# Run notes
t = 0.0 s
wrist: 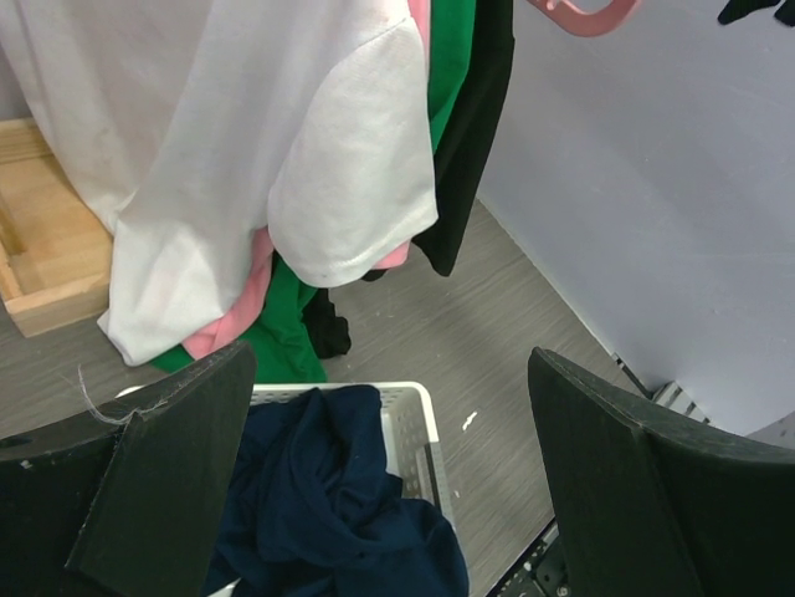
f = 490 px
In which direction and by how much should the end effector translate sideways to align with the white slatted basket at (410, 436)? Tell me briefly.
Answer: Approximately 1.5 cm right.
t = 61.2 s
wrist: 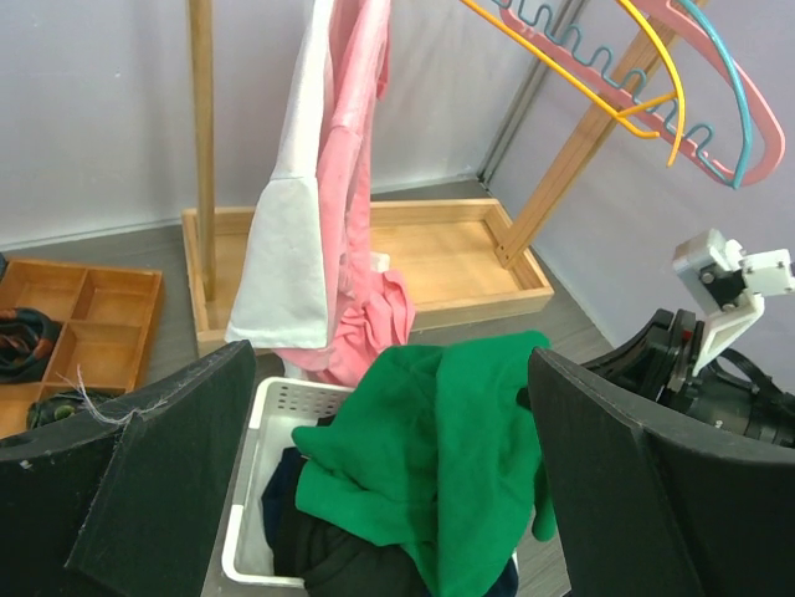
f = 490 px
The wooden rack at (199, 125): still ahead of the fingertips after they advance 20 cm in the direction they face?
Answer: Yes.
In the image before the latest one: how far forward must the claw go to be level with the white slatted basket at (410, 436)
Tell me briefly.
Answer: Around 14.1 cm forward.
